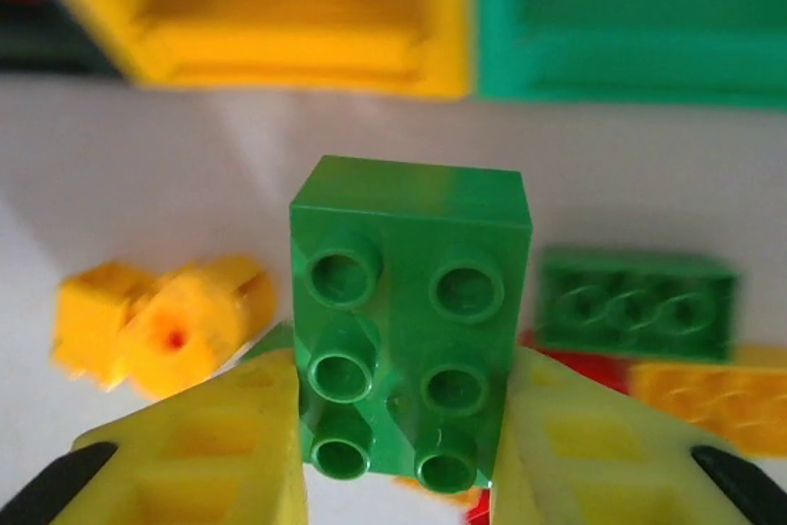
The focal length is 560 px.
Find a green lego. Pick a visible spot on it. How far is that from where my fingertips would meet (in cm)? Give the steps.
Where the fingertips would meet: at (402, 383), depth: about 9.4 cm
Green lego: at (412, 251), depth: about 7.6 cm
Forward = object depth - fingertip depth = 7.6 - 9.4 = -1.8 cm
Right of the fingertips: about 0.1 cm
Down from the fingertips: about -2.5 cm
Total distance = sqrt(forward^2 + right^2 + down^2) = sqrt((-1.8)^2 + 0.1^2 + (-2.5)^2) = 3.1 cm
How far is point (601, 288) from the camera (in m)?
0.19
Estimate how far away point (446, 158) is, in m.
0.22
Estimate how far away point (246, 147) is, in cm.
23.5
